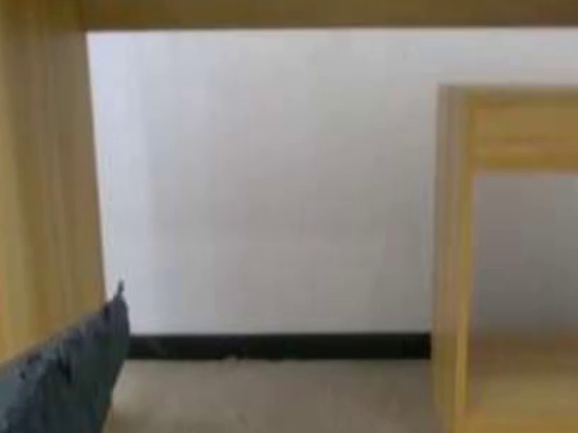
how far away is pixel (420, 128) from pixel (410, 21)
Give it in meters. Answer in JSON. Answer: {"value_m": 0.33}
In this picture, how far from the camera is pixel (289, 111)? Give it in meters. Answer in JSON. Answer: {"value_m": 1.54}
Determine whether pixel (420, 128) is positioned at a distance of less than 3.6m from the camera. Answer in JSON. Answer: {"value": true}
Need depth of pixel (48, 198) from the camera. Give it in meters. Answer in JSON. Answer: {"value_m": 1.10}
